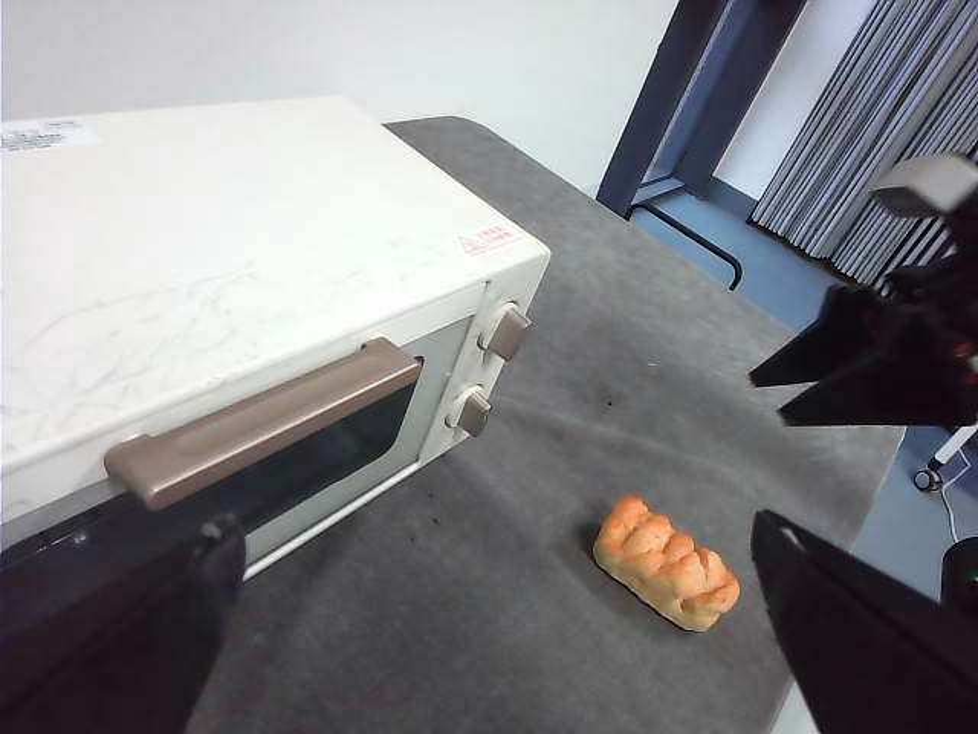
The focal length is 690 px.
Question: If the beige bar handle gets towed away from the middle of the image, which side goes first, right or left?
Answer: left

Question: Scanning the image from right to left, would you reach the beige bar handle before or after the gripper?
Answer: after

